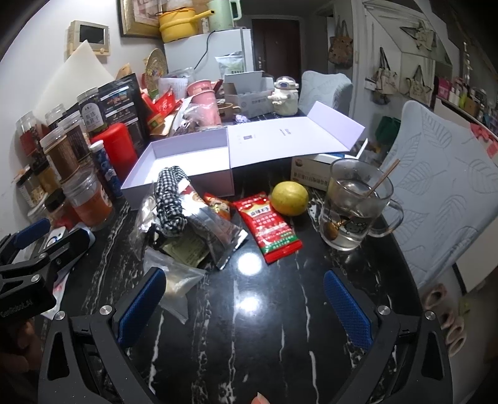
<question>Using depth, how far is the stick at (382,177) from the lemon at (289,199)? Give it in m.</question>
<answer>0.138 m.</answer>
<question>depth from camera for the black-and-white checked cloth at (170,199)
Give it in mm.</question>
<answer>212 mm.</answer>
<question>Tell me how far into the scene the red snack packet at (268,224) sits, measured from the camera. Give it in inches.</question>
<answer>11.4 in.</answer>
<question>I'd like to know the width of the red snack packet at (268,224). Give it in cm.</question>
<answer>5.4 cm.</answer>
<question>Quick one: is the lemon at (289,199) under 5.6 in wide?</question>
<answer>Yes.</answer>
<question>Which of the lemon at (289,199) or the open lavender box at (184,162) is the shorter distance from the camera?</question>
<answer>The lemon.</answer>
